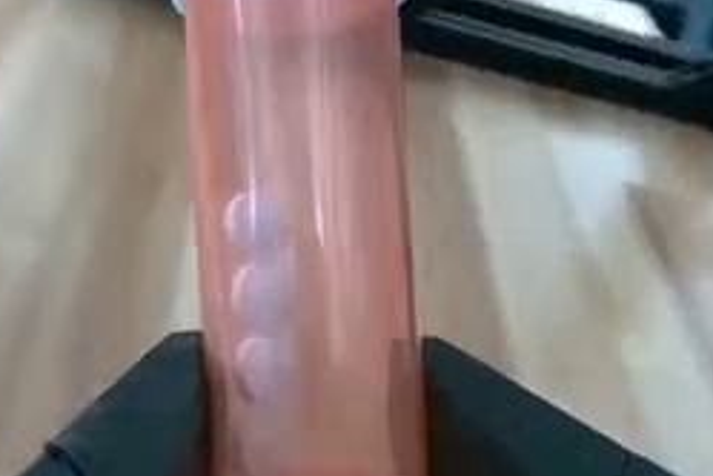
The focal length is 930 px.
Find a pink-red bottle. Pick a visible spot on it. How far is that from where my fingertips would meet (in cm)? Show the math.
Where the fingertips would meet: pixel (324, 382), depth: about 11.0 cm
Pink-red bottle: pixel (302, 213), depth: about 9.5 cm
Ahead = object depth - fingertip depth = 9.5 - 11.0 = -1.5 cm
Right of the fingertips: about -0.4 cm
Down from the fingertips: about -2.0 cm
Total distance = sqrt(ahead^2 + right^2 + down^2) = sqrt((-1.5)^2 + (-0.4)^2 + (-2.0)^2) = 2.5 cm
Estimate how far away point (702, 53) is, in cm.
58.2
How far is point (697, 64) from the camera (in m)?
0.567
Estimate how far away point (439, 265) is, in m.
0.394
